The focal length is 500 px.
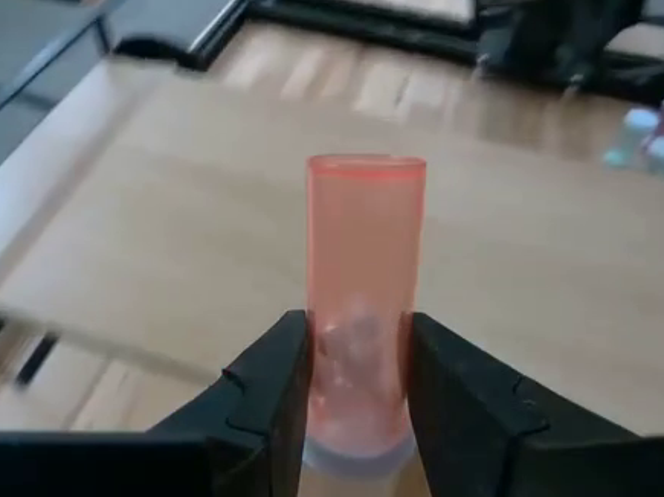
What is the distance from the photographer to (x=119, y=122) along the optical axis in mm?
308

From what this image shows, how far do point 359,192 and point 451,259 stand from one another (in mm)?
177

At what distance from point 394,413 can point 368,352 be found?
0.015m

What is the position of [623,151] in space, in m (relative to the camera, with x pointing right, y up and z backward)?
(0.304, 0.101, -0.520)

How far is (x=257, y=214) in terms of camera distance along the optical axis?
26.9cm

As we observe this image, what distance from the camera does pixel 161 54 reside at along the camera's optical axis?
1.796ft

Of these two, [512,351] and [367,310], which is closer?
[367,310]

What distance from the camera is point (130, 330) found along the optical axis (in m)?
0.227

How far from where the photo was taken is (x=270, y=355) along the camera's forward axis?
8.0 cm

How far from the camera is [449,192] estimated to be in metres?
0.285

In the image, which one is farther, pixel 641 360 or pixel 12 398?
pixel 12 398

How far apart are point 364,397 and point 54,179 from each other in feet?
0.835

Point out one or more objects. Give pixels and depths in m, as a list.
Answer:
- pink-orange medicine bottle (365, 232): 0.092 m
- cap (357, 458): 0.099 m

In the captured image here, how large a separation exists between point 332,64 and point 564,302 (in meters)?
0.448

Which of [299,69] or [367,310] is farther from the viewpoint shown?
[299,69]

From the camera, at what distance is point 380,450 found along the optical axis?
0.326 feet

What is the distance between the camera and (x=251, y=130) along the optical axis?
0.309 m

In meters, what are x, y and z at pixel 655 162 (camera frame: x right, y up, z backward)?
(0.312, 0.083, -0.480)
